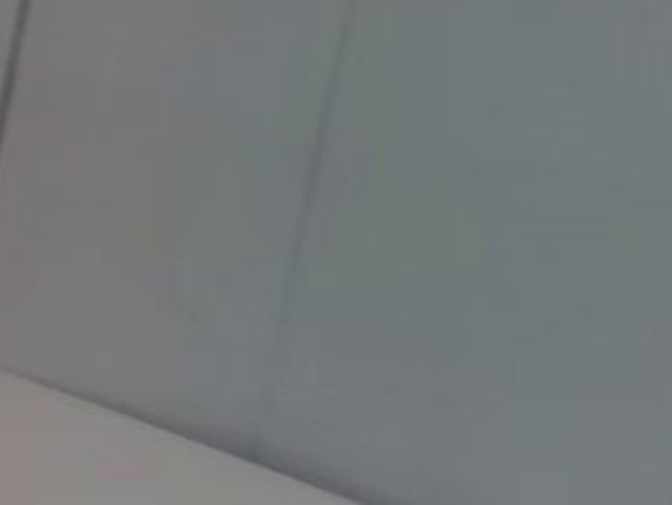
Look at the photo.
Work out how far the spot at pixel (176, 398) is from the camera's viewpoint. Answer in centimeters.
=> The picture puts the spot at pixel (176, 398) at a depth of 109.3 centimeters.
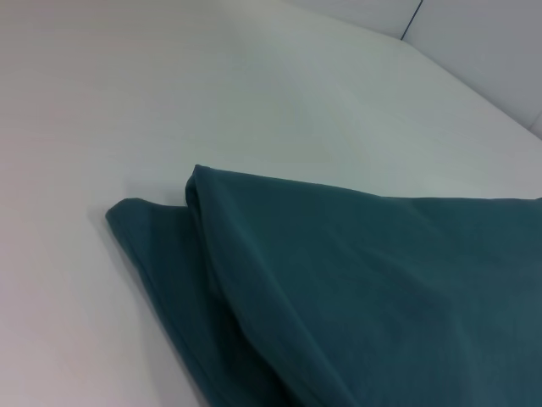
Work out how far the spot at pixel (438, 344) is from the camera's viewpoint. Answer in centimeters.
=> The picture puts the spot at pixel (438, 344) at a depth of 31.5 centimeters.
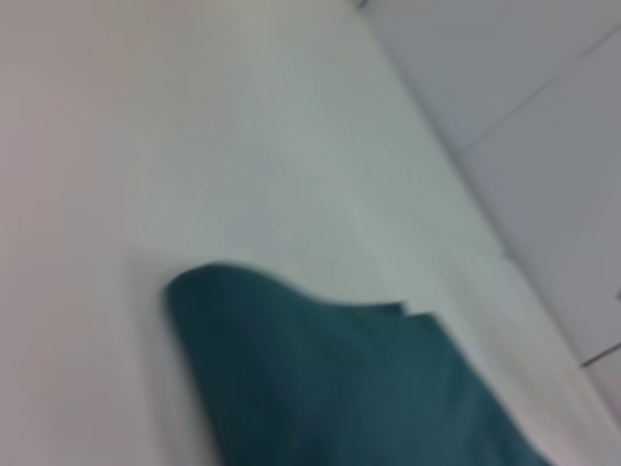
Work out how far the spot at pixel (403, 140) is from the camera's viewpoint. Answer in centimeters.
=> The picture puts the spot at pixel (403, 140) at a depth of 79.4 centimeters.
